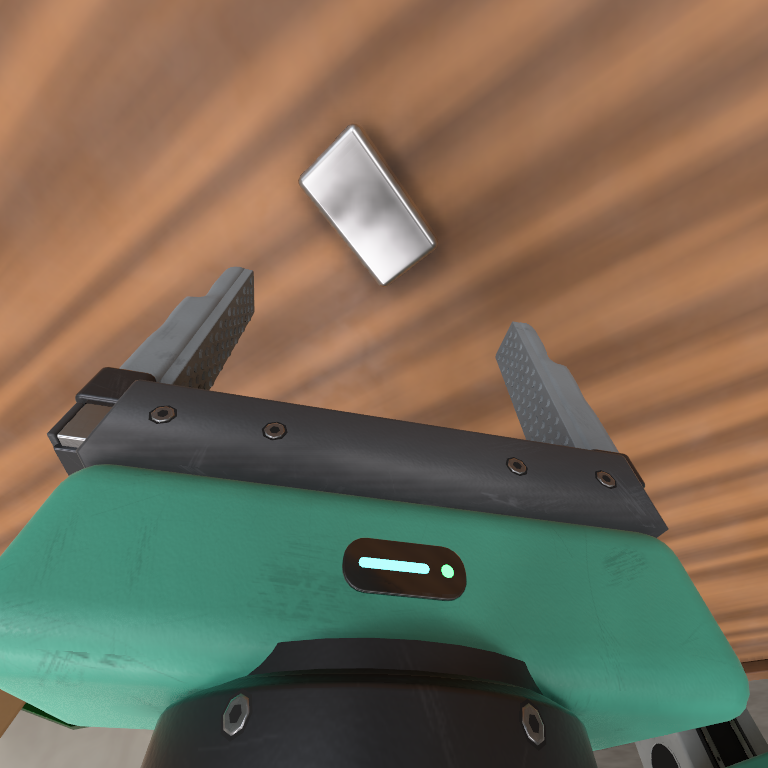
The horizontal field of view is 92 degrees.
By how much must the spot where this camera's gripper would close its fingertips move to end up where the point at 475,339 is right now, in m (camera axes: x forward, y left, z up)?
(0.076, -0.059, -0.001)

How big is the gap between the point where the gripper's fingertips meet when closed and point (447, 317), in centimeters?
8.1

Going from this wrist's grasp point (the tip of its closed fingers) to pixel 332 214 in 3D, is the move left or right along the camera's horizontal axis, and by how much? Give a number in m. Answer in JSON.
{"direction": "left", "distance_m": 0.026}

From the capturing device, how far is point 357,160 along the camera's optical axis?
17.4 centimetres

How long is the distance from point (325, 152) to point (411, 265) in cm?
6.7

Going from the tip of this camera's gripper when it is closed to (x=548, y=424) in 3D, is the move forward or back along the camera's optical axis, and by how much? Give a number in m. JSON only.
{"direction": "back", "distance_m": 0.040}

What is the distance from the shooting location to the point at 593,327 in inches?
8.94

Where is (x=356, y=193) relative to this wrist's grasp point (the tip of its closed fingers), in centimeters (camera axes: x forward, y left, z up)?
(2.0, 1.3, 6.4)

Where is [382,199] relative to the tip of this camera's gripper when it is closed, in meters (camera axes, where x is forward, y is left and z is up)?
(0.020, 0.001, 0.062)

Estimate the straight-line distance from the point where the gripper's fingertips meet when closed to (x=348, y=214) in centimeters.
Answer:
6.4

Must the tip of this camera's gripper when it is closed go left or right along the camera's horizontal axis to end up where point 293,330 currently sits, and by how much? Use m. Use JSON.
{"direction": "left", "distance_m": 0.060}

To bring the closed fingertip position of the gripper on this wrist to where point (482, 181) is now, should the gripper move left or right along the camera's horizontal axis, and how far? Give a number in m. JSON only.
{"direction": "right", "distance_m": 0.051}

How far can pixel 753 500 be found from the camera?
0.292m

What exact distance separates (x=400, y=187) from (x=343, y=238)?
3.8 cm

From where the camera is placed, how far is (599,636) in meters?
0.054

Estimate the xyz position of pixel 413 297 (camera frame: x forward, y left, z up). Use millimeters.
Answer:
(226, -18, 53)

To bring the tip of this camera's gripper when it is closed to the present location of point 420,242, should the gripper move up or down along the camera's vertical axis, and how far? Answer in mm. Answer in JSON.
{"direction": "up", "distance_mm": 44}

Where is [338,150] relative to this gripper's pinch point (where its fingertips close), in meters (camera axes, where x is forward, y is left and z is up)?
(0.011, 0.021, 0.080)

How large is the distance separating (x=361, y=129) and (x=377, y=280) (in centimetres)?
7.0

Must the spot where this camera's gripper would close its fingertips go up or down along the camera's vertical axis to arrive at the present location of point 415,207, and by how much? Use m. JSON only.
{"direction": "up", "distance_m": 0.060}
